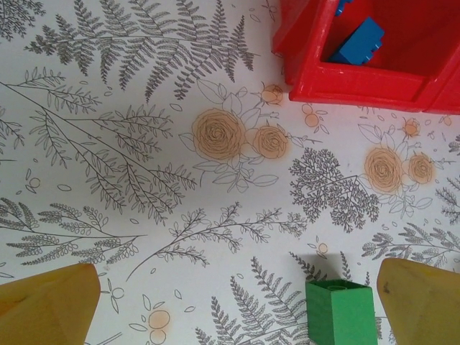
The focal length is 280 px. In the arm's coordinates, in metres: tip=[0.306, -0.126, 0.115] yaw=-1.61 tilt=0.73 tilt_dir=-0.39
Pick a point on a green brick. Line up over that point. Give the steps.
Green brick: pixel (341, 314)
Spot straight below the gripper: (193, 257)
Error right in the image ~ 0.087 m
Error up in the image ~ -0.036 m
Image right, in the arm's axes = (cos(yaw), sin(yaw)) = (cos(-1.61), sin(-1.61)) = (-0.039, -0.999)
Image up, in the arm's axes = (-sin(yaw), cos(yaw)) = (0.999, -0.039)
Move = error right * image right + error up * image up = 0.087 * (-0.039, -0.999) + (-0.036) * (0.999, -0.039) = (-0.039, -0.086) m
Goal = tip + move = (0.306, -0.126) + (-0.039, -0.086) = (0.267, -0.212) m
Length of the move = sqrt((-0.039)**2 + (-0.086)**2) = 0.094 m
Lined up before the move (within 0.02 m)? 0.094 >= 0.02, so no
